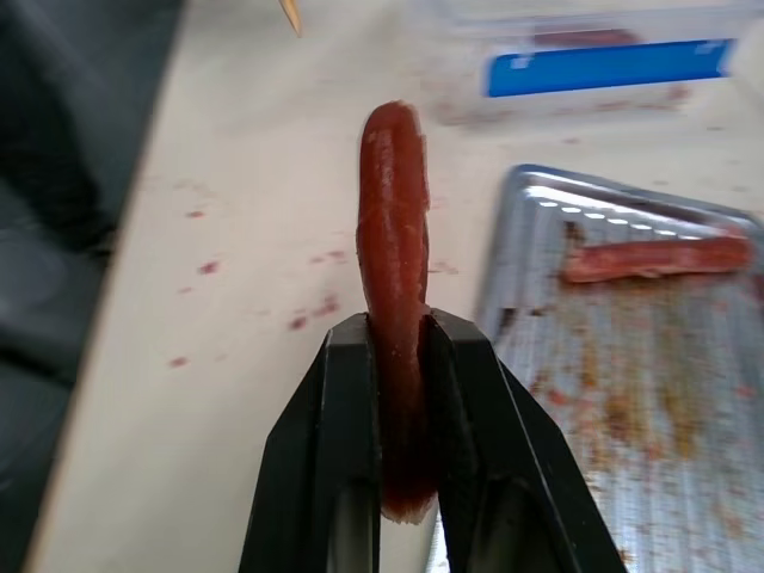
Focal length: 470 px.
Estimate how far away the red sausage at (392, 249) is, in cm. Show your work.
Physical size ~ 8.2 cm
Endpoints: (388, 103), (402, 520)
Size in pixels = sqrt((402 - 388)**2 + (520 - 103)**2) = 417 px
Distance = focal length * physical size / size in pixels = 470 * 8.2 / 417 = 9.2 cm
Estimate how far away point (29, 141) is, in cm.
83.0
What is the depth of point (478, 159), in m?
0.274
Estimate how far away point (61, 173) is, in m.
0.871
